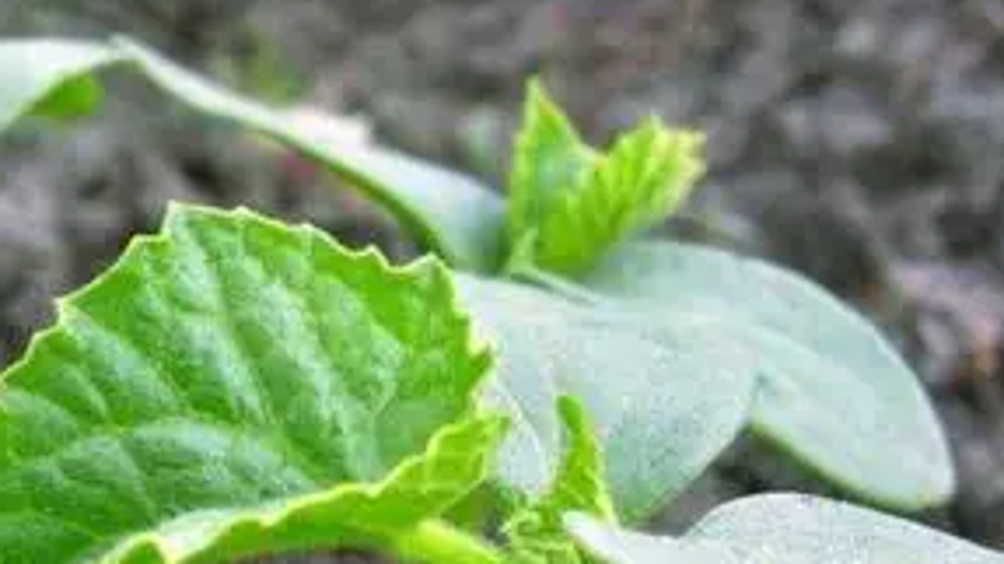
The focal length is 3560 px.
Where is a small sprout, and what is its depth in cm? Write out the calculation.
Position in the image: (634, 299)
Opposite edges: (145, 54), (949, 467)
Apparent size = sqrt((949 - 145)^2 + (467 - 54)^2) = 904 px
Real size: about 8.9 cm
Depth = focal length * real size / apparent size = 3560 * 8.9 / 904 = 35.0 cm
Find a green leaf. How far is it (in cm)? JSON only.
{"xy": [194, 439], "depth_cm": 27.9}
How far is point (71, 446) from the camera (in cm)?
27.8
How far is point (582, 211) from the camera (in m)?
0.351
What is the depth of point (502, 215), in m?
0.363
